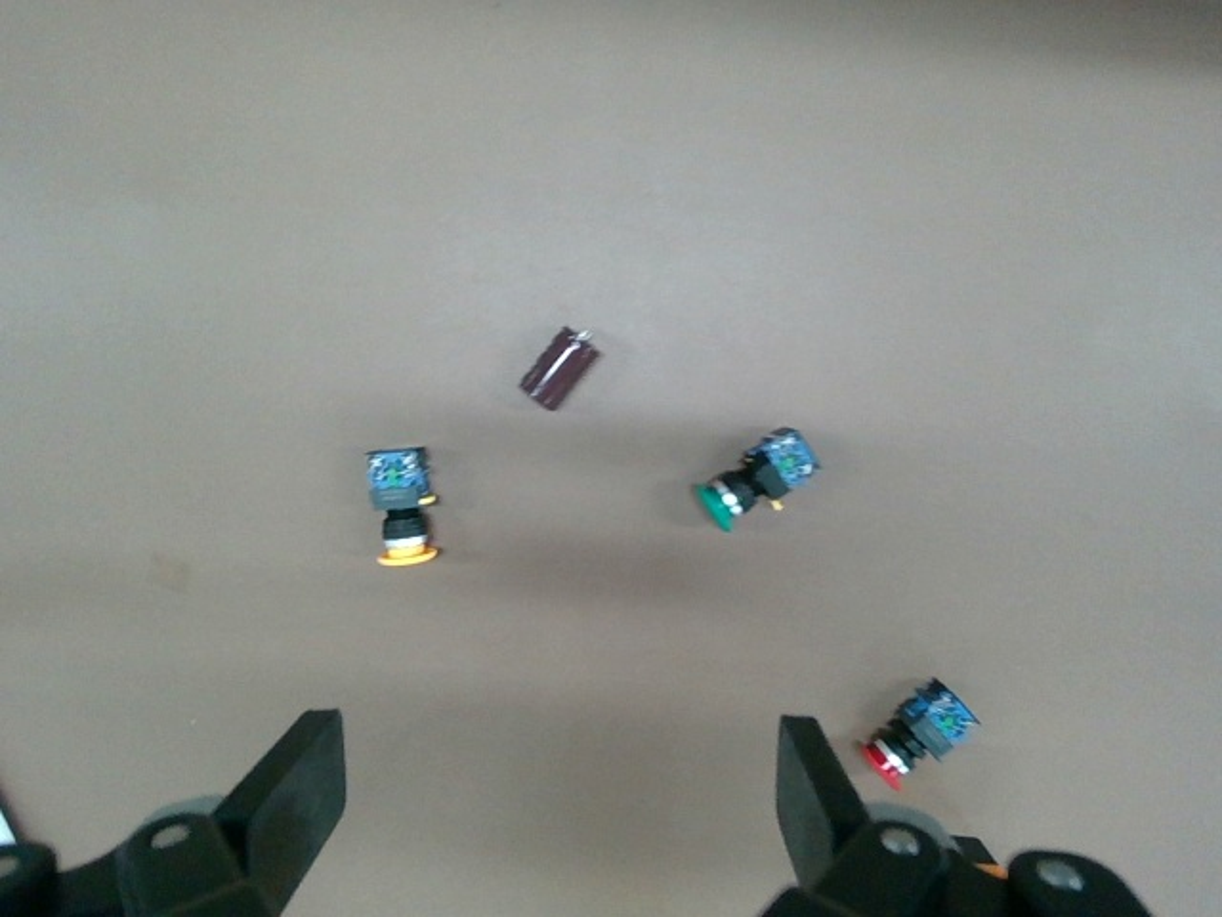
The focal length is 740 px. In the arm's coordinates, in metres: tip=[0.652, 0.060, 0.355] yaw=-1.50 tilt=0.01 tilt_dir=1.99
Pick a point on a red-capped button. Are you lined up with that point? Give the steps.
Red-capped button: pixel (913, 734)
Going straight down, the gripper lands at: (602, 485)
Gap right in the image ≈ 0.219 m
Gap up in the image ≈ -0.178 m
Image right, in the arm's axes = (cos(yaw), sin(yaw)) = (cos(-1.50), sin(-1.50)) = (0.071, -0.997)
Image up, in the arm's axes = (-sin(yaw), cos(yaw)) = (0.997, 0.071)
Move = gap right · image right + gap up · image up = 0.219 · (0.071, -0.997) + (-0.178) · (0.997, 0.071) = (-0.162, -0.231) m
New position = tip + move = (0.652, 0.060) + (-0.162, -0.231) = (0.490, -0.171) m
Distance to move = √((-0.162)² + (-0.231)²) = 0.282 m
Lined up (within 0.02 m)? 0.282 ≥ 0.02, so no
